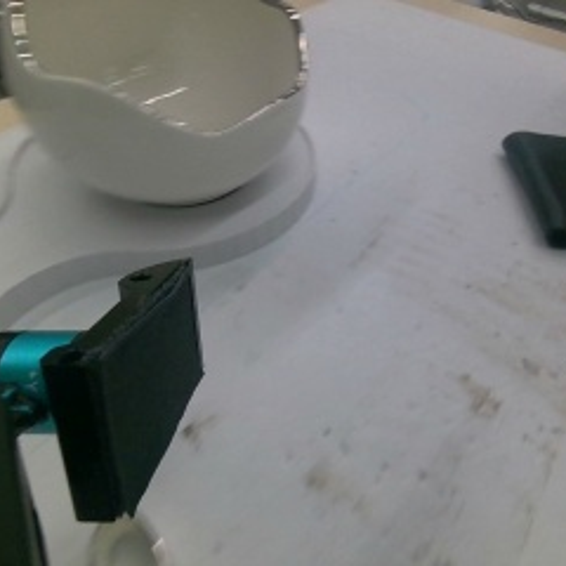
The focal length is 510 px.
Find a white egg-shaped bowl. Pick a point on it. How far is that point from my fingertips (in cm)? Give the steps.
Where the fingertips would meet: pixel (388, 316), depth ≈ 11.4 cm
White egg-shaped bowl: pixel (154, 83), depth ≈ 28.5 cm
Forward = object depth − fingertip depth = 28.5 − 11.4 = 17.1 cm
Right of the fingertips ≈ -11.6 cm
Down from the fingertips ≈ -11.9 cm
Total distance = √(forward² + right² + down²) = √(17.1² + (-11.6)² + (-11.9)²) = 23.8 cm
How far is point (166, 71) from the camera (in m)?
0.287
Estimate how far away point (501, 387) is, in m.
0.217
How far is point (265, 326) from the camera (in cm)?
22.9
